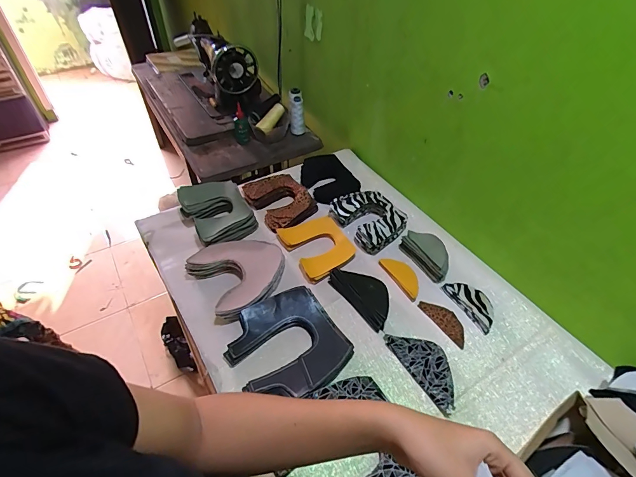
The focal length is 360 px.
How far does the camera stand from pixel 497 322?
680 mm

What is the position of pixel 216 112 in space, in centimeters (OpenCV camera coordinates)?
(-34.4, -42.4, 120.9)

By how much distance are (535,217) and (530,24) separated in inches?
12.10

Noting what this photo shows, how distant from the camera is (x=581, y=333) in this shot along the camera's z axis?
2.141 feet

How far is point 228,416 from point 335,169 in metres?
0.720

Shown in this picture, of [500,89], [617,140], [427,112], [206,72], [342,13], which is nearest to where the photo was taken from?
[617,140]

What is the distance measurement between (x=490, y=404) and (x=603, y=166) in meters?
0.404

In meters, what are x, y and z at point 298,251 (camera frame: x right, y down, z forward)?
(-0.045, 0.030, 0.831)

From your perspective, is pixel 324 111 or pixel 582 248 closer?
pixel 582 248

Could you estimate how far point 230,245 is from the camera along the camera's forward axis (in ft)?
2.484

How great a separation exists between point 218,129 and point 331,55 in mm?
410

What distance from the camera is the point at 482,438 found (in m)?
0.291

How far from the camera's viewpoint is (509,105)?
23.96 inches

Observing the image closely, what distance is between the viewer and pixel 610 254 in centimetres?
56.2

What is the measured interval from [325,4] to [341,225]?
0.615 meters

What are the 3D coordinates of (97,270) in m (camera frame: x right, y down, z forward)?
(-1.076, 0.155, 1.749)

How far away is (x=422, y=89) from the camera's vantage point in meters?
0.783

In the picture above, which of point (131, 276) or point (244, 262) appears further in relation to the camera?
point (131, 276)

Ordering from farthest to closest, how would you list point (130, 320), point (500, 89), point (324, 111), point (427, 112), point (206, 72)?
1. point (130, 320)
2. point (206, 72)
3. point (324, 111)
4. point (427, 112)
5. point (500, 89)

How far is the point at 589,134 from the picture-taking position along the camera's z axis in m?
0.526

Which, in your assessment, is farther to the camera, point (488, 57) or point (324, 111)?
point (324, 111)

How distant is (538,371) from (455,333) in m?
0.144

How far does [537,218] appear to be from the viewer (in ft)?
2.060
